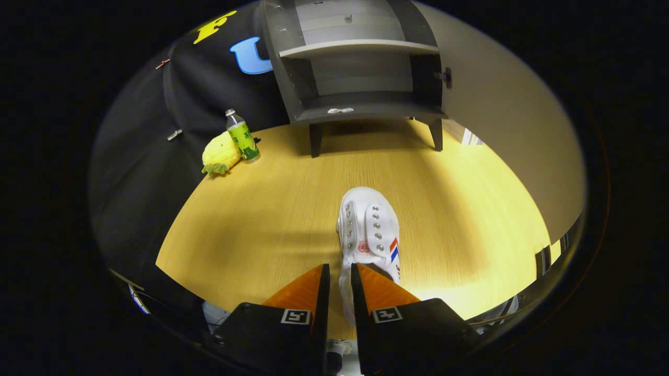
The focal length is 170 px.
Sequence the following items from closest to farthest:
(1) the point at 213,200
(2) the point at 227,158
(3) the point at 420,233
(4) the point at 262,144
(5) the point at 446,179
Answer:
(3) the point at 420,233 → (5) the point at 446,179 → (1) the point at 213,200 → (2) the point at 227,158 → (4) the point at 262,144

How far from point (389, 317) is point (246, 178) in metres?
0.445

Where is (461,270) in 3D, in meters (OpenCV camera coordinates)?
(0.172, 0.122, 0.171)

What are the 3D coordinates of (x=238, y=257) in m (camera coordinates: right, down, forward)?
(-0.172, 0.123, 0.239)

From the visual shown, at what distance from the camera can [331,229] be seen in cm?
25.7

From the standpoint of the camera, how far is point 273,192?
0.339 m

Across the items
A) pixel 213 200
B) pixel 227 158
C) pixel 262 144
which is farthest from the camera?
pixel 262 144

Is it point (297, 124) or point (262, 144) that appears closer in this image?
point (297, 124)

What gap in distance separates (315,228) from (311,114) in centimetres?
26.6

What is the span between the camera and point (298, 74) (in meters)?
0.318

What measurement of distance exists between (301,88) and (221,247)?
1.473 ft

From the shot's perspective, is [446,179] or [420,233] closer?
[420,233]

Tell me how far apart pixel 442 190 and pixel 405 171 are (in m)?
0.089

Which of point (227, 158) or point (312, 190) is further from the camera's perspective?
point (227, 158)

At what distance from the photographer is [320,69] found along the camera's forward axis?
40.3cm

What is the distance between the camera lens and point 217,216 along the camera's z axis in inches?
12.40

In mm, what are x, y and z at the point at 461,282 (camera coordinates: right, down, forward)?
(169, 138, 159)

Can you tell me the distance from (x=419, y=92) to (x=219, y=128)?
909mm

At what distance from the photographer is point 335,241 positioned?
0.242 meters

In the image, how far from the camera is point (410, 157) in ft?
1.154

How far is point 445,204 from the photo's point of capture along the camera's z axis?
0.829 feet

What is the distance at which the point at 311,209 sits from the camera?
0.954 feet

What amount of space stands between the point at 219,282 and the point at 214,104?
34.50 inches
